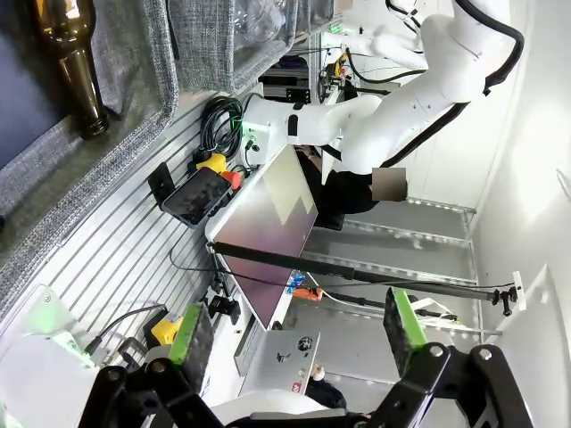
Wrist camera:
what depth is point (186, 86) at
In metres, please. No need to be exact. approximately 0.31 m
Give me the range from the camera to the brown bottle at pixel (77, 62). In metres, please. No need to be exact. approximately 0.17 m
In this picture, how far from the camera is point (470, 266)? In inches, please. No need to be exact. approximately 130 in
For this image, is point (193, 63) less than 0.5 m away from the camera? yes
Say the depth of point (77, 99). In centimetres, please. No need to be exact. approximately 19 cm
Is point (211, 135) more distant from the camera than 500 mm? yes
